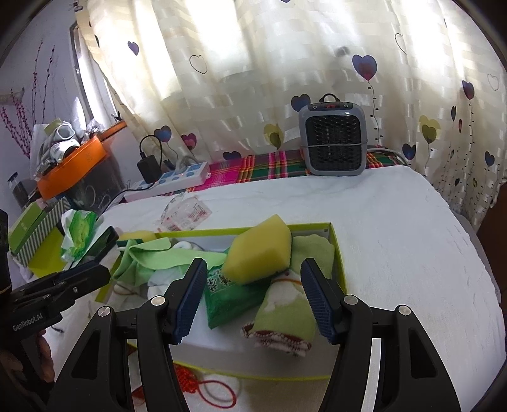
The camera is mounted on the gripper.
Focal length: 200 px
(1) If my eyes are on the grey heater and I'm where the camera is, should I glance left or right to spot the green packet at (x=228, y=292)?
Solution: left
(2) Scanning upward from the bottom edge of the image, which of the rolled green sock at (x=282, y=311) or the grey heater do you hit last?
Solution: the grey heater
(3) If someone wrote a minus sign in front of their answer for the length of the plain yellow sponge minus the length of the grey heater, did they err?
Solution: no
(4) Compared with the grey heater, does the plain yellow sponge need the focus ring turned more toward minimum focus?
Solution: yes
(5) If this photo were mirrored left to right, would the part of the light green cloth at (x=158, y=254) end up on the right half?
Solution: yes
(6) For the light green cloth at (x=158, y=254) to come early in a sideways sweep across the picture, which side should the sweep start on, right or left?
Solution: left
